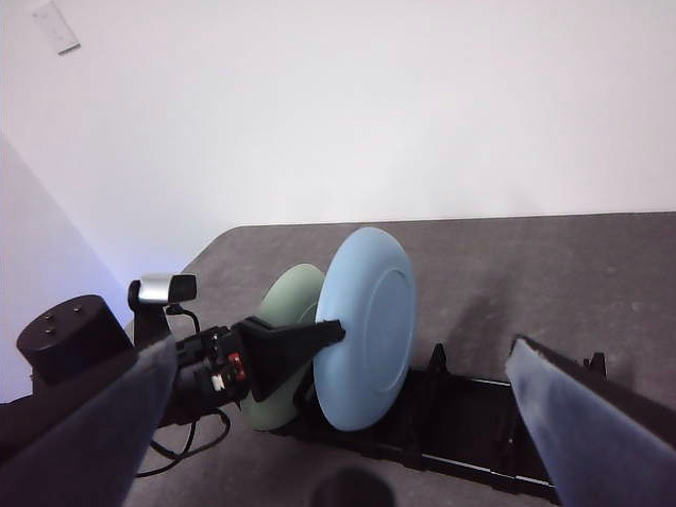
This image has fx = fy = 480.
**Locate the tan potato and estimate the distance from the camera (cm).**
I can't tell, because I don't see any tan potato.

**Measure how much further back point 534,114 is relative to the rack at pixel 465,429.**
17.8cm.

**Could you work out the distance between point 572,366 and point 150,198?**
122.3cm.

